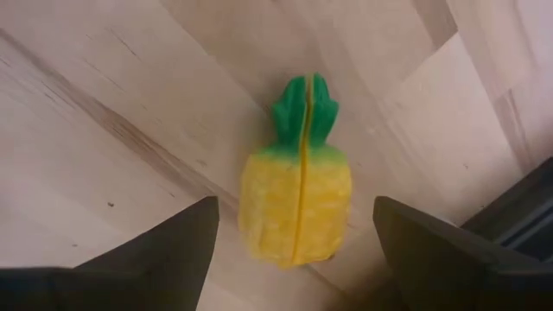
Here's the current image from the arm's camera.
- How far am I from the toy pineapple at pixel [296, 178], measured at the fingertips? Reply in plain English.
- Looks like 0.011 metres.
